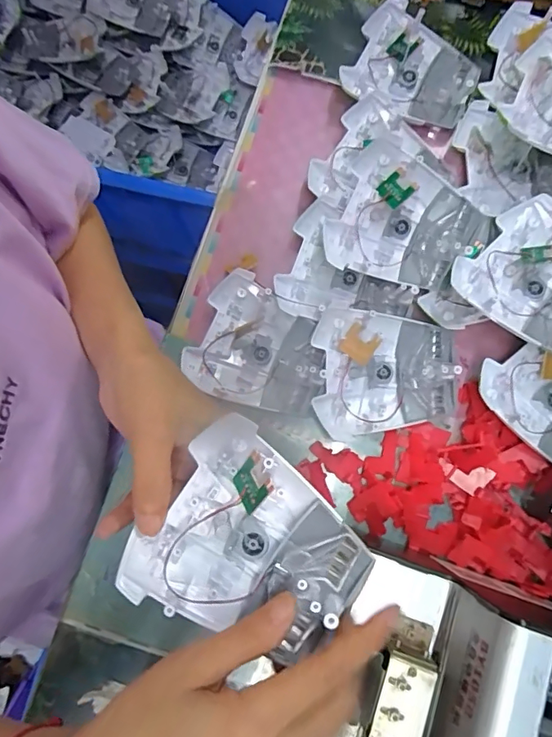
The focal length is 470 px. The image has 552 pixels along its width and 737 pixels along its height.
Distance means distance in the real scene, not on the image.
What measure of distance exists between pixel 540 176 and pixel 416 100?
0.126 metres

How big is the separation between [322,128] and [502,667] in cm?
41.2

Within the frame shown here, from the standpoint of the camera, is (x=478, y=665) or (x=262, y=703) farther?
(x=478, y=665)

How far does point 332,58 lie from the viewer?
432 mm

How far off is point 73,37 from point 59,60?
0.044m

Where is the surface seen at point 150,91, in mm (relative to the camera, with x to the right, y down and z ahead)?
(-187, -412, 706)

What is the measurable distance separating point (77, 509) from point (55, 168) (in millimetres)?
234

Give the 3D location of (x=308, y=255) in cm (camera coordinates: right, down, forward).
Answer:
(2.6, -9.2, 38.5)

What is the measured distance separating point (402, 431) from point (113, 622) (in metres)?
0.259

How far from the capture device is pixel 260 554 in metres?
0.247

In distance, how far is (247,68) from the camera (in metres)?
0.703

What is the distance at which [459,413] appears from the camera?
0.372m

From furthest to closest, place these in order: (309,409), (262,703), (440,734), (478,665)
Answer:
(309,409), (440,734), (478,665), (262,703)

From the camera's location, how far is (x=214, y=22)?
2.358 feet

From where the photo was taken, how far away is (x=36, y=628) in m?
0.436

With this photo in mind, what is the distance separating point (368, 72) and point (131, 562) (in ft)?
1.385

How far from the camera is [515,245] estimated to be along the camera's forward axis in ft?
1.200

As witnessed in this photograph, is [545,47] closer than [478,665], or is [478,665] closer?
[478,665]

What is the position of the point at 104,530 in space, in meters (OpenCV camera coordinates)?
(-0.092, 0.087, 0.254)

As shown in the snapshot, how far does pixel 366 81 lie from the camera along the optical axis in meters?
0.410

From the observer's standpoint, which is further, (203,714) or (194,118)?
(194,118)

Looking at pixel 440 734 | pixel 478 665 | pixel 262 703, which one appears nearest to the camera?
pixel 262 703

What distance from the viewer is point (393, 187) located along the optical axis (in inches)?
14.17
